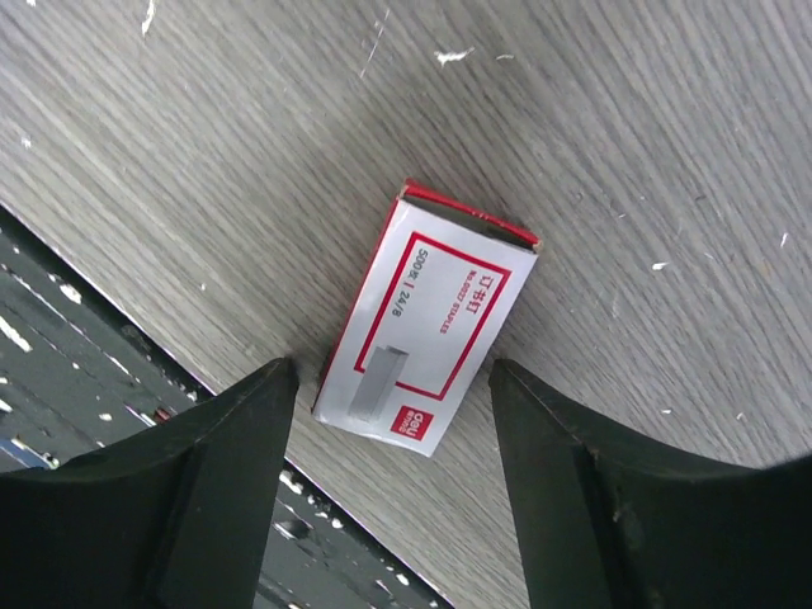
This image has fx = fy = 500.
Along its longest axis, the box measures 7 cm.
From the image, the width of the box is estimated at 4 cm.
